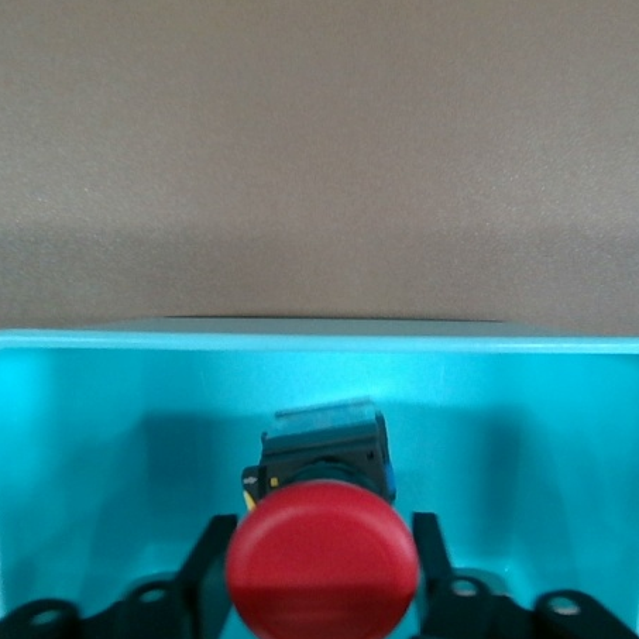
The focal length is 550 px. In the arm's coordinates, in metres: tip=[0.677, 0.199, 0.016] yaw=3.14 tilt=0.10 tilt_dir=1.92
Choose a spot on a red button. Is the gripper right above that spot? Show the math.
Red button: pixel (323, 584)
Where the gripper would land: (327, 500)
Error right in the image ≈ 0.002 m
Error up in the image ≈ 0.021 m (measured in the arm's xy plane; from this camera angle, the point appears below the landing spot)
Image right, in the arm's axes = (cos(yaw), sin(yaw)) = (cos(3.14), sin(3.14)) = (-1.000, 0.002)
Image up, in the arm's axes = (-sin(yaw), cos(yaw)) = (-0.002, -1.000)
Move = error right * image right + error up * image up = 0.002 * (-1.000, 0.002) + 0.021 * (-0.002, -1.000) = (-0.002, -0.021) m
Target = tip + move = (0.677, 0.199) + (-0.002, -0.021) = (0.675, 0.178) m
Distance to move = sqrt((-0.002)^2 + (-0.021)^2) = 0.021 m
Lined up (within 0.02 m)? 0.021 >= 0.02, so no
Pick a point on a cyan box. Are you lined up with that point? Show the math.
Cyan box: pixel (581, 443)
Where the gripper would land: (327, 500)
Error right in the image ≈ 0.071 m
Error up in the image ≈ 0.034 m
Image right, in the arm's axes = (cos(yaw), sin(yaw)) = (cos(3.14), sin(3.14)) = (-1.000, 0.002)
Image up, in the arm's axes = (-sin(yaw), cos(yaw)) = (-0.002, -1.000)
Move = error right * image right + error up * image up = 0.071 * (-1.000, 0.002) + 0.034 * (-0.002, -1.000) = (-0.071, -0.034) m
Target = tip + move = (0.677, 0.199) + (-0.071, -0.034) = (0.606, 0.165) m
Distance to move = sqrt((-0.071)^2 + (-0.034)^2) = 0.079 m
Lined up (within 0.02 m)? 0.079 >= 0.02, so no
